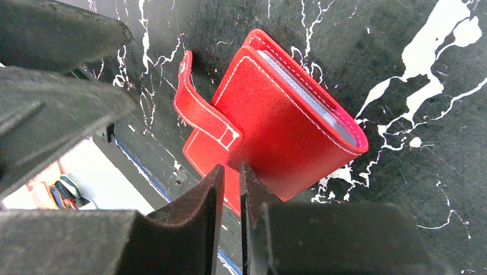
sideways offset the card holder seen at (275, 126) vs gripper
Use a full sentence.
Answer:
The lateral shift required before the jaws line up with the card holder seen at (275, 126) is 2.3 cm to the right.
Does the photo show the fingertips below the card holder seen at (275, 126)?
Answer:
Yes.
